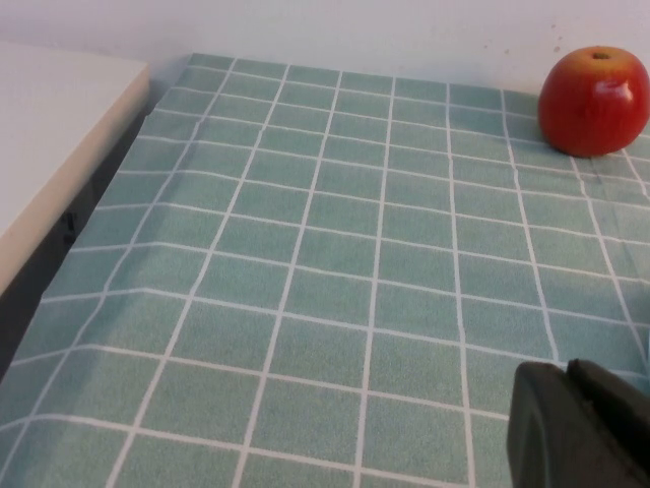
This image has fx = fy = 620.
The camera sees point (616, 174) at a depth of 503 mm.
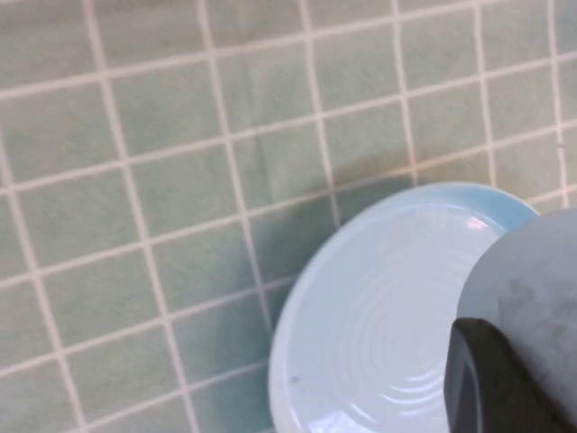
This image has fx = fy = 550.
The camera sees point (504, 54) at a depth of 300 mm.
